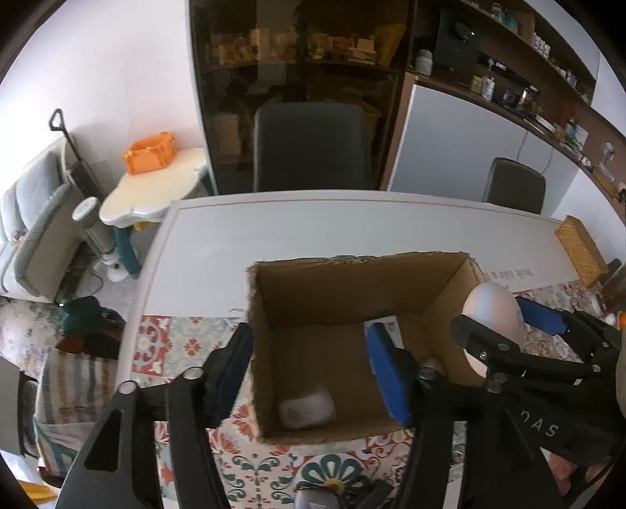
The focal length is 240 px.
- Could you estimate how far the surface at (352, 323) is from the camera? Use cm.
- The depth is 32.4 cm.
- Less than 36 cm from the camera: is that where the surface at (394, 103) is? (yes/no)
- no
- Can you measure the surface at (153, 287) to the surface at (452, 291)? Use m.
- Straight line: 0.458 m.
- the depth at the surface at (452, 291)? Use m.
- Close to 0.255 m.
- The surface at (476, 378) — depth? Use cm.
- The camera is 20.3 cm from the surface at (476, 378).
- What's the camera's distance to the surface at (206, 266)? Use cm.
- I'd say 39.0 cm.
